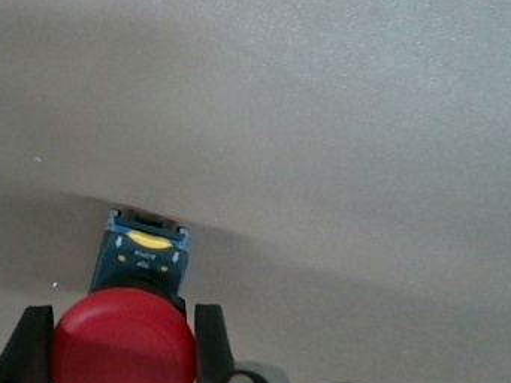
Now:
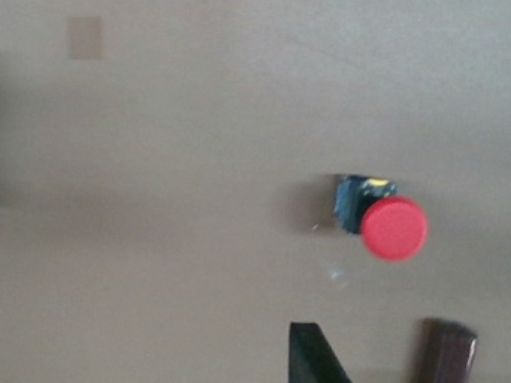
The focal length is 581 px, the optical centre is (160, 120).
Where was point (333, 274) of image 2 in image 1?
hidden
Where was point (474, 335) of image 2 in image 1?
out of view
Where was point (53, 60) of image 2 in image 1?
out of view
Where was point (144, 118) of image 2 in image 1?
out of view
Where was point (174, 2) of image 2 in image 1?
out of view
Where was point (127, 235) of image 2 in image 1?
out of view
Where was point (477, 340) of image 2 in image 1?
out of view
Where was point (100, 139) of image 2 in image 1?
out of view
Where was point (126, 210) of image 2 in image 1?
out of view
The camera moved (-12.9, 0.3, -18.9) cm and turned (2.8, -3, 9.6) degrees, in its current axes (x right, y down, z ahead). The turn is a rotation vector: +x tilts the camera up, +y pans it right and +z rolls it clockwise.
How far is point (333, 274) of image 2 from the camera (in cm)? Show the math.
Match in image 1: hidden, so can't triangulate
Depth by eye ≈ 41.8 cm
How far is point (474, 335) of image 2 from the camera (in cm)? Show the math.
Match in image 1: out of view, so can't triangulate
Depth by eye ≈ 40.9 cm
